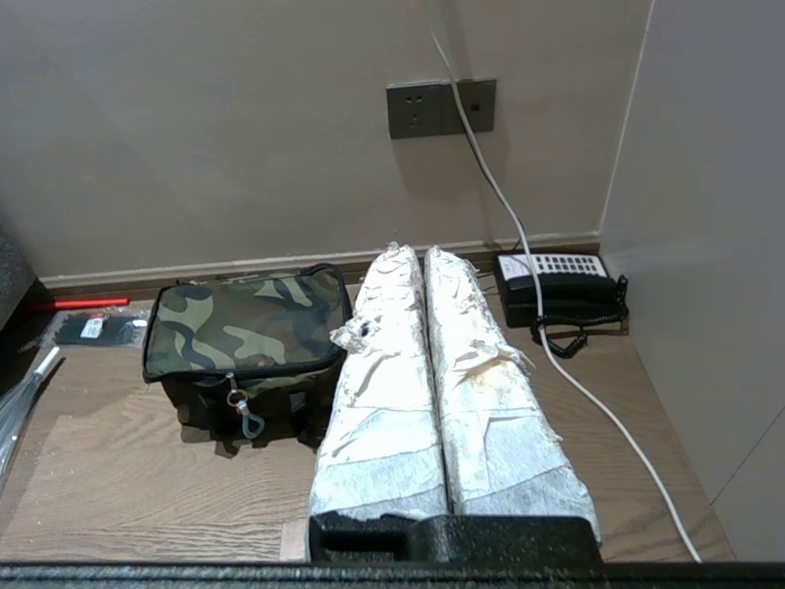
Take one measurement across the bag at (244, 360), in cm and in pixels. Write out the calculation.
True size ≈ 24.7 cm
Edges: (239, 427), (251, 275)
Apparent size = √((251 − 239)² + (427 − 275)²) = 152 px
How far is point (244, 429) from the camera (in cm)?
81.6
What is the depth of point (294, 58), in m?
0.80
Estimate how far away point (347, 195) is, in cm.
96.9
